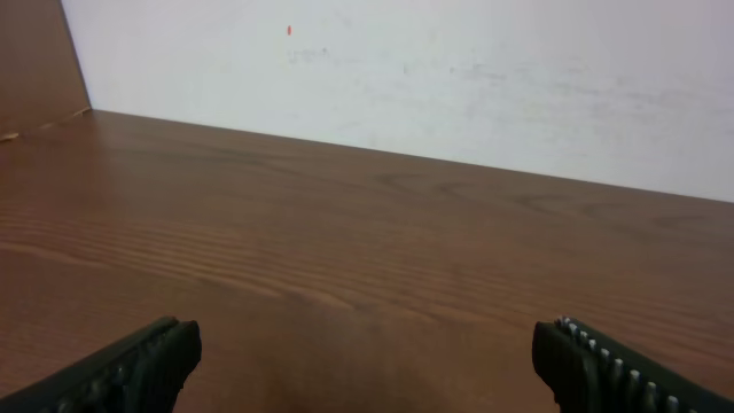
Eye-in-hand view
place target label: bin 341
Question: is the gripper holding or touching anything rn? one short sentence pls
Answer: No, nothing is between the fingers and they don't appear to be touching anything.

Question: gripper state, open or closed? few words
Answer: Open, fingers wide apart

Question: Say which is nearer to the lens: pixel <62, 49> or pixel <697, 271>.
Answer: pixel <697, 271>

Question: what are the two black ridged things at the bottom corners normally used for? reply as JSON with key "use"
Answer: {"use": "gripping and holding objects"}

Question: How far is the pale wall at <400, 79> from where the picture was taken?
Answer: 0.560 m

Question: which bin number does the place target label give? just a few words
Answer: Bin 341

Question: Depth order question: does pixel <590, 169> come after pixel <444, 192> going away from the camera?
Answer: yes

